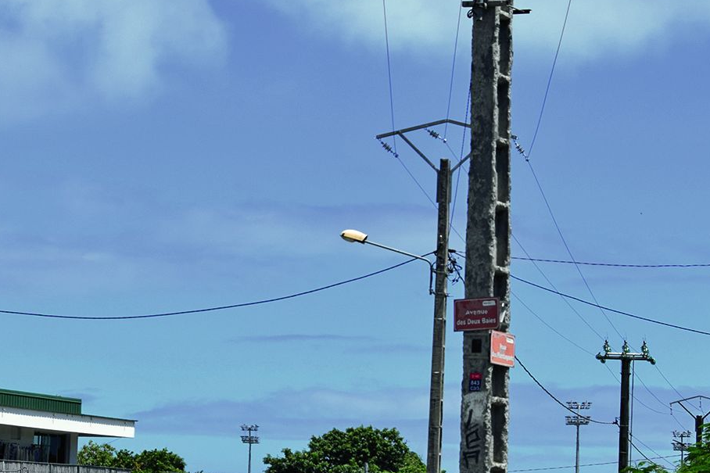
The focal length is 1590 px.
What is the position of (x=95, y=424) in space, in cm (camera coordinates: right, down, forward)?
(-1061, 771, 6486)

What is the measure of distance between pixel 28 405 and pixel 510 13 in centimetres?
4602

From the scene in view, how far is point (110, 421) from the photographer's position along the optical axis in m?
66.2

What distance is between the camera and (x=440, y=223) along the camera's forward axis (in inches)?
1230

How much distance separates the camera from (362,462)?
68553 mm

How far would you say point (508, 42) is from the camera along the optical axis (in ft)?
58.7

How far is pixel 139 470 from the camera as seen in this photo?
71300mm

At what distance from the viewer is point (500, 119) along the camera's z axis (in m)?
17.7

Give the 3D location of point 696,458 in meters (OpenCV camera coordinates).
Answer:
(6.81, 4.43, 31.61)

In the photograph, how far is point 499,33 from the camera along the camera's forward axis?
17.8m

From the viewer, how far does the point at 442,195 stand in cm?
3133

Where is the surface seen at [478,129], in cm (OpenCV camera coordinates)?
(137, -118, 1752)

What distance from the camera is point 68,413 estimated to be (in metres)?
63.5
